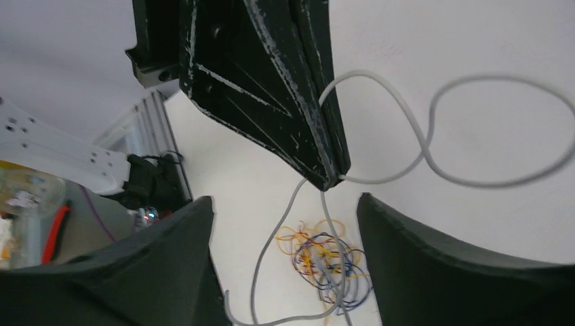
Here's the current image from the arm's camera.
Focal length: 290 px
what depth is the spot at pixel (333, 142) at
Answer in a sentence.
I'd estimate 12.3 cm.

Depth order question: does the spot at pixel (222, 171) come after the spot at pixel (416, 294) going away from the camera? (yes/no)
yes

Estimate depth: the spot at pixel (527, 208). Tell me briefly.
About 36.5 cm from the camera.

